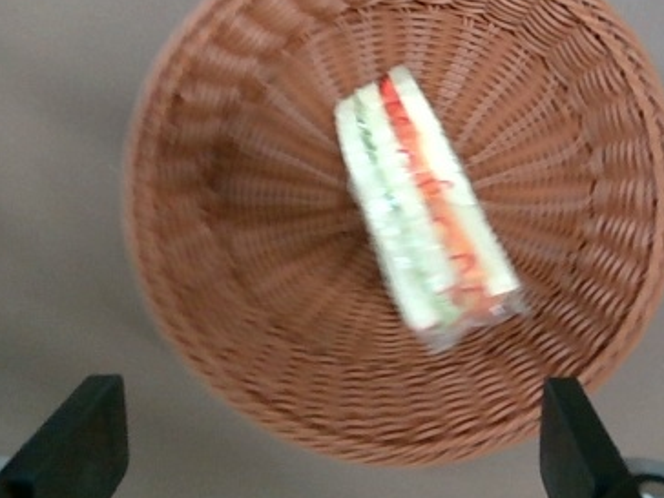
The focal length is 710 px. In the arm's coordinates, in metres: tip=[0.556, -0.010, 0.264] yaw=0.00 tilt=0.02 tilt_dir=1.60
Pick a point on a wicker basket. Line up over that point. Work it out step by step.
Wicker basket: at (254, 256)
Spot straight below the gripper: (364, 221)
Gap right in the picture ≈ -0.068 m
Gap up in the picture ≈ -0.040 m
Picture right, in the arm's axes = (cos(yaw), sin(yaw)) = (cos(0.00), sin(0.00)) = (1.000, 0.000)
Picture up, in the arm's axes = (-sin(yaw), cos(yaw)) = (0.000, 1.000)
Move = gap right × picture right + gap up × picture up = -0.068 × (1.000, 0.000) + (-0.040) × (0.000, 1.000) = (-0.068, -0.040) m
New position = tip + move = (0.556, -0.010) + (-0.068, -0.040) = (0.488, -0.050) m
Distance to move = √((-0.068)² + (-0.040)²) = 0.079 m
Lined up before moving (within 0.02 m)? 0.079 ≥ 0.02, so no
